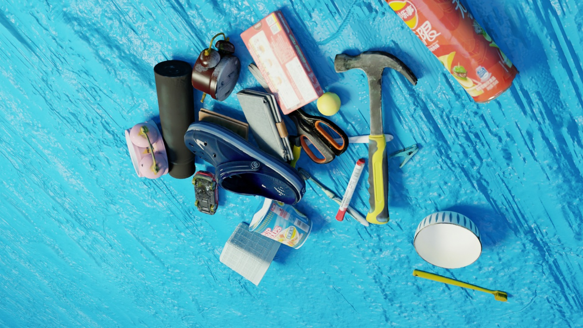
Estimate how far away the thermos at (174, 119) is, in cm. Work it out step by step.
Opposite edges: (171, 60), (180, 178)
Actual size across the view ≈ 23.7 cm
Apparent size = sqrt((180 - 171)^2 + (178 - 60)^2) = 118 px
Focal length ≈ 420 px
Depth = focal length * actual size / apparent size = 420 * 23.7 / 118 = 84.4 cm
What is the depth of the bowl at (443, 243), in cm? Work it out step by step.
Opposite edges: (413, 243), (481, 243)
Actual size across the view ≈ 12.6 cm
Apparent size = 481 - 413 = 68 px
Depth = focal length * actual size / apparent size = 420 * 12.6 / 68 = 77.8 cm
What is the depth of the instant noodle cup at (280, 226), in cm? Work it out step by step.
Opposite edges: (255, 213), (309, 234)
Actual size across the view ≈ 12.2 cm
Apparent size = sqrt((309 - 255)^2 + (234 - 213)^2) = 58 px
Depth = focal length * actual size / apparent size = 420 * 12.2 / 58 = 88.3 cm
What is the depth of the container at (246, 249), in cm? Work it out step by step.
Opposite edges: (227, 240), (269, 265)
Actual size across the view ≈ 11.5 cm
Apparent size = sqrt((269 - 227)^2 + (265 - 240)^2) = 49 px
Depth = focal length * actual size / apparent size = 420 * 11.5 / 49 = 98.6 cm
